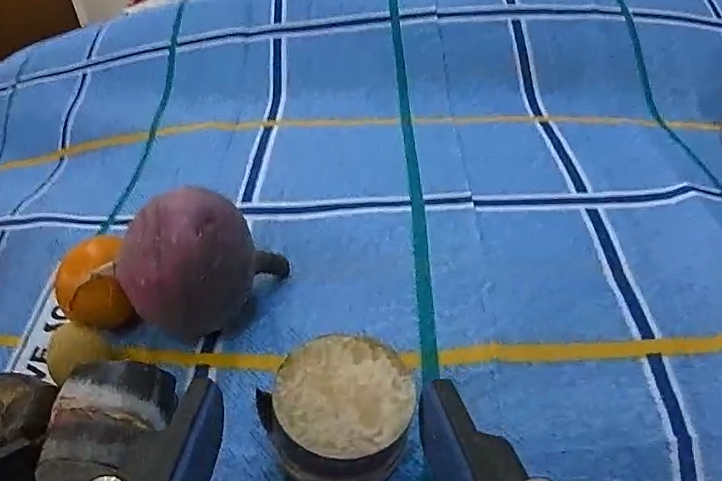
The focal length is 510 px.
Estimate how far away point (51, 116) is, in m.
0.335
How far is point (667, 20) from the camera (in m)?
0.243
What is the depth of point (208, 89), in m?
0.316
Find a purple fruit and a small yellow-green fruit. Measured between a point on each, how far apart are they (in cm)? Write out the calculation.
Purple fruit: pixel (185, 267), depth ≈ 15.7 cm
Small yellow-green fruit: pixel (74, 346), depth ≈ 16.1 cm
Offset in the image plane ≈ 5.1 cm
Depth offset = 16.1 - 15.7 = 0.4 cm
Straight-line distance = √(offset in the image plane² + depth offset²) = √(5.1² + 0.4²) = 5.1 cm
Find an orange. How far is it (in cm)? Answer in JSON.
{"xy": [93, 297], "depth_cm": 17.4}
